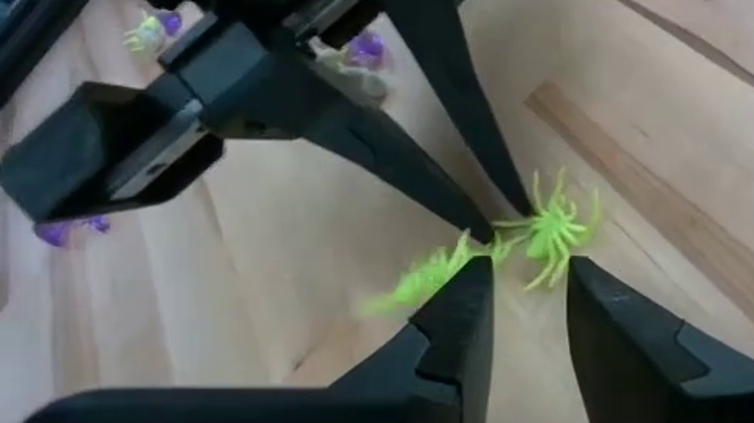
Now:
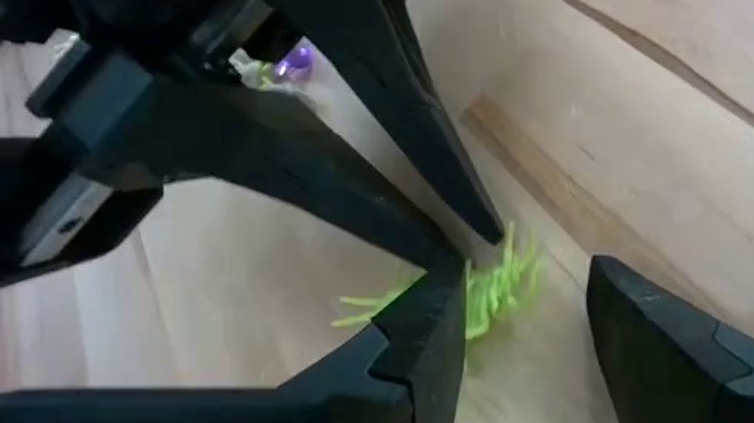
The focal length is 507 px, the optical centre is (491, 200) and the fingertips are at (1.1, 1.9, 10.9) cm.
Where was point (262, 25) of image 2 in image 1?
[343, 16]
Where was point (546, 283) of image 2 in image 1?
[604, 238]
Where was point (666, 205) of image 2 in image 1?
[710, 175]
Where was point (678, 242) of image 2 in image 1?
[721, 204]
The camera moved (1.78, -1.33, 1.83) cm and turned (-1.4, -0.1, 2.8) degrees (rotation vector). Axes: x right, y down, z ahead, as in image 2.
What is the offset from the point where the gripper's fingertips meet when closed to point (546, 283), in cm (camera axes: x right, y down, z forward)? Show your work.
Match in image 1: (604, 238)
Lens distortion: small
Corrected for the turn = (604, 238) rotated by (1.4, 0.1, -2.8) degrees = (606, 220)
Parallax in y = 220 - 283 = -63 px
Pixels from centre = 220 - 200 = 20 px
Depth = (focal length · move down - pixels from centre · move ahead) / parallax = (507 · (-1.33) - 20 · 1.83) / (-63) = (-674.31 - 36.6) / (-63) = -710.91 / (-63) = 11.3 cm
Right of the camera = (x - centre x) · depth / focal length = (546 - 491) · 11.3 / 507 = 1.2 cm
Down from the camera = (y - centre y) · depth / focal length = (283 - 200) · 11.3 / 507 = 1.8 cm
Offset = (right, down, depth) - fingertips = (1.2, 1.8, 11.3) - (1.1, 1.9, 10.9) = (0.1, -0.1, 0.4) cm
Would the fingertips close on that exact spot? yes
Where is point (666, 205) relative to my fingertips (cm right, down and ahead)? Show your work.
Match in image 1: (710, 175)
Lens distortion: small
Corrected for the turn = (710, 175) rotated by (1.4, 0.1, -2.8) degrees = (710, 152)
Parallax in y = 152 - 205 = -53 px
Pixels from centre = 152 - 200 = -48 px
Depth = (focal length · move down - pixels from centre · move ahead) / parallax = (507 · (-1.33) - (-48) · 1.83) / (-53) = (-674.31 - (-87.84)) / (-53) = -586.47 / (-53) = 11.1 cm
Right of the camera = (x - centre x) · depth / focal length = (666 - 491) · 11.1 / 507 = 3.8 cm
Down from the camera = (y - centre y) · depth / focal length = (205 - 200) · 11.1 / 507 = 0.1 cm
Offset = (right, down, depth) - fingertips = (3.8, 0.1, 11.1) - (1.1, 1.9, 10.9) = (2.7, -1.8, 0.2) cm
Would the fingertips close on that exact spot? maybe
